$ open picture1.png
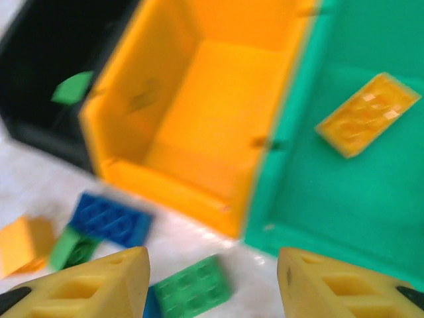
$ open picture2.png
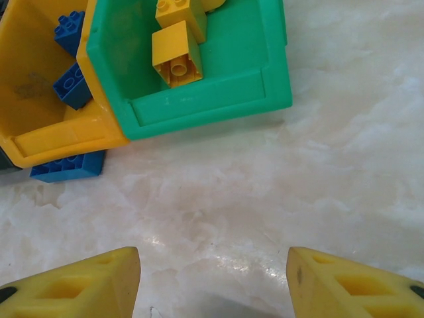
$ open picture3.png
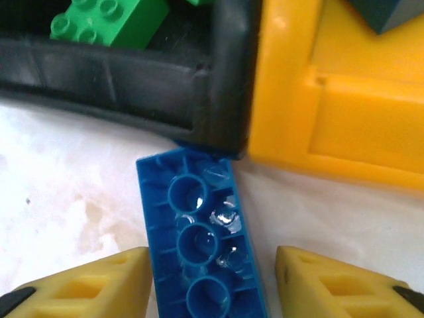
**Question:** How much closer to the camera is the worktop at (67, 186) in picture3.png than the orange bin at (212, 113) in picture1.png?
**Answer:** 0.118 meters

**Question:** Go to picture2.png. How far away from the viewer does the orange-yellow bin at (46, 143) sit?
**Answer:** About 0.216 meters

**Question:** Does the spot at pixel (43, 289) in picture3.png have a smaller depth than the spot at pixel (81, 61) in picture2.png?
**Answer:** Yes

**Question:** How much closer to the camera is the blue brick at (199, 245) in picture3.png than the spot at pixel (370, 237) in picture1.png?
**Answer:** 0.092 meters

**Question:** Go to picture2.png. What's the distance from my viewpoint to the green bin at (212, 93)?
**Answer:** About 0.168 meters

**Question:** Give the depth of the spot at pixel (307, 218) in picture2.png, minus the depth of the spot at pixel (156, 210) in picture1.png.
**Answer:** -0.070 meters

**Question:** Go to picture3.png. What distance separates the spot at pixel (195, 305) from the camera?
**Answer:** About 0.082 meters

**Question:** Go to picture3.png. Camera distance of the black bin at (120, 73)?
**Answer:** About 0.076 meters

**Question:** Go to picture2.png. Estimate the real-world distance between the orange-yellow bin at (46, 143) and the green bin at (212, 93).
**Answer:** About 0.149 meters

